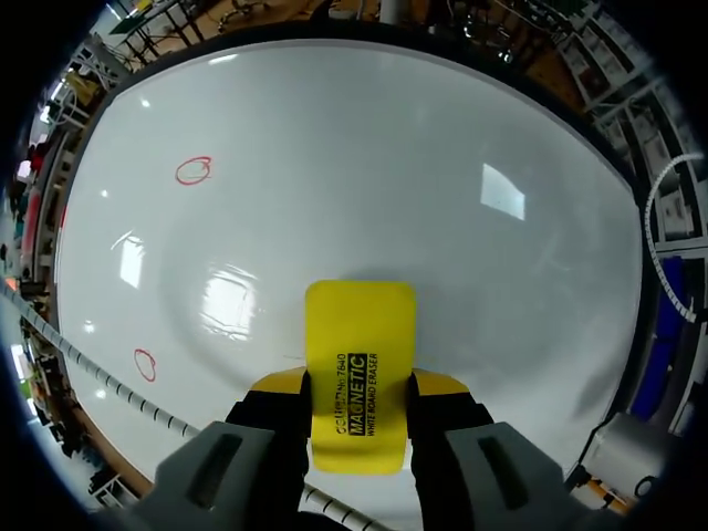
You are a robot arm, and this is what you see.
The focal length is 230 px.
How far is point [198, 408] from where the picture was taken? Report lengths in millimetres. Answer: That's 125 mm.
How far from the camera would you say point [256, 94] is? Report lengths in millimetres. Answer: It's about 132 mm away.
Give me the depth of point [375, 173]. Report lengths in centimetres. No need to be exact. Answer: The depth is 13 cm.
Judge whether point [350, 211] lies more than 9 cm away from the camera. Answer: yes
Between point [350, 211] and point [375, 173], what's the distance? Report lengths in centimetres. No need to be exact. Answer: My estimate is 3 cm.
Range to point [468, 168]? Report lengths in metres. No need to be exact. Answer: The camera is 0.13 m from point [468, 168].
